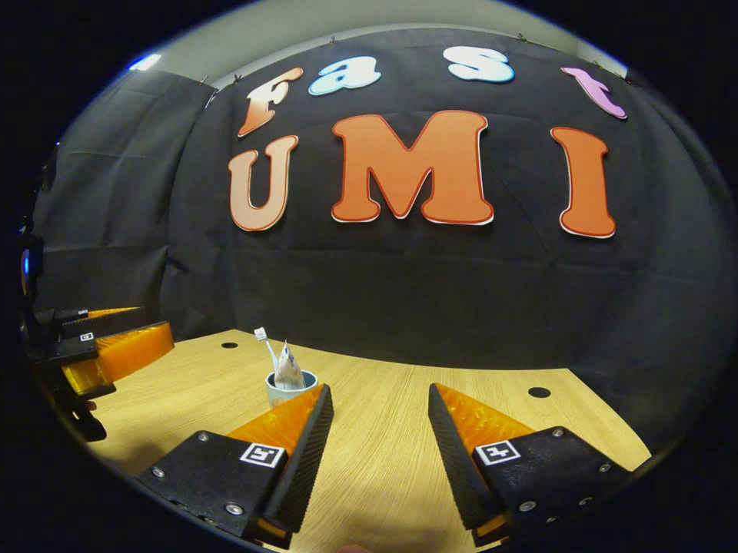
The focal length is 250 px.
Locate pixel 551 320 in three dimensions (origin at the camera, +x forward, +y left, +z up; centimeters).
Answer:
(44.7, -41.9, -11.2)

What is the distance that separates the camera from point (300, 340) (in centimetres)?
68.7

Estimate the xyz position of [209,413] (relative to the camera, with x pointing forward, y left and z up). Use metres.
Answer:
(0.300, 0.284, -0.269)

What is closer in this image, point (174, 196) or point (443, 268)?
point (443, 268)

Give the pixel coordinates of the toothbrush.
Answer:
(264, 343)

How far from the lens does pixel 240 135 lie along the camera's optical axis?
1.968ft

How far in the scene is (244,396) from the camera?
1.265ft

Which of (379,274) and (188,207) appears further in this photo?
(188,207)

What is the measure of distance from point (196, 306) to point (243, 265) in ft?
0.881

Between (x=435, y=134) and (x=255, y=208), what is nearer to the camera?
(x=435, y=134)

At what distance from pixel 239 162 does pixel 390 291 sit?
24.99 inches

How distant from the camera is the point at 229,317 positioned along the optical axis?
755 mm

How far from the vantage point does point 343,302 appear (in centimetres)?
60.8

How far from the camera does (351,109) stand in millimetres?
469

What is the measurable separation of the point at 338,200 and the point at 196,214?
53.6cm

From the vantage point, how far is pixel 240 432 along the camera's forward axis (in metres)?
0.079

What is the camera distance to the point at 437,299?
1.739 ft

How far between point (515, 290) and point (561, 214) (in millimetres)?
219
